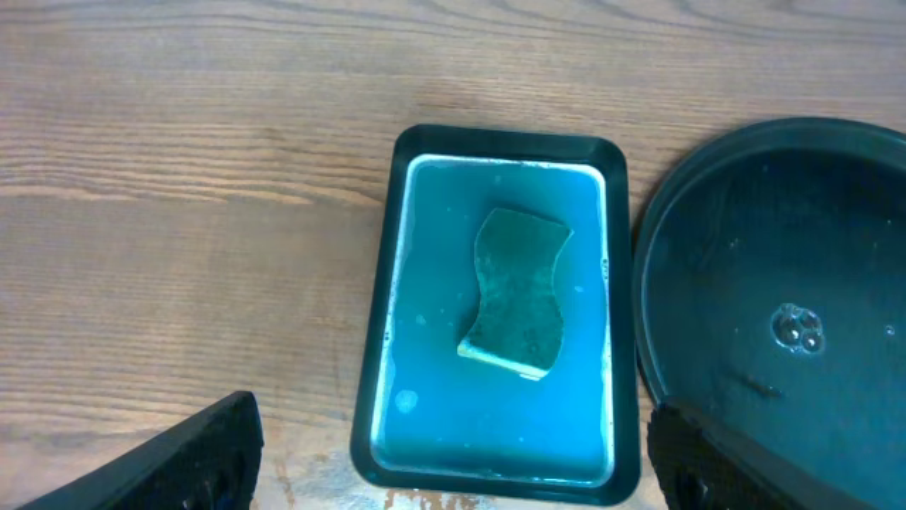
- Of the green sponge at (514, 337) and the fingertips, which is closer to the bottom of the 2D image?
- The fingertips.
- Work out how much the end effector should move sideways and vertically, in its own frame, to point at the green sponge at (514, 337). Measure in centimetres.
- Right: 4.1 centimetres; down: 12.3 centimetres.
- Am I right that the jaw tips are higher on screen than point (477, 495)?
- Yes.
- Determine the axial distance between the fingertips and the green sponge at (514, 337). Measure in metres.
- Roughly 0.196 metres.
